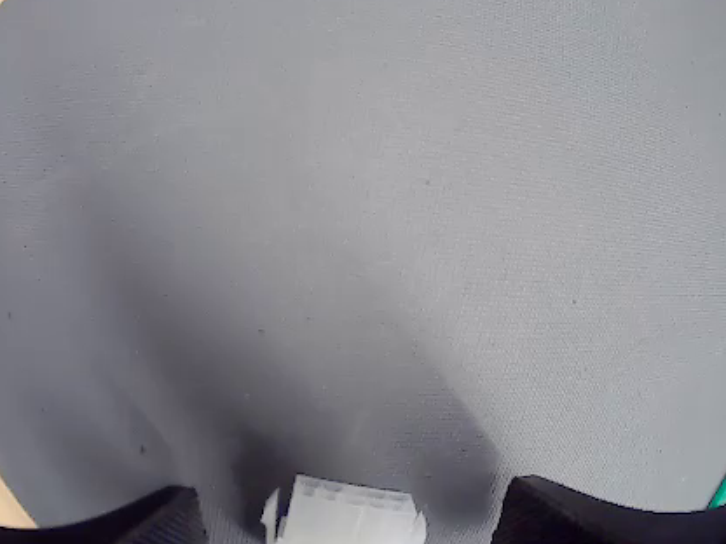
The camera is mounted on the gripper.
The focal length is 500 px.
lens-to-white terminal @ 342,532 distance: 7.5 cm
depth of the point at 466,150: 8.7 cm
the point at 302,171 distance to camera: 8.6 cm
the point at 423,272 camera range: 8.7 cm
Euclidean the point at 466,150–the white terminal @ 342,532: 7.4 cm
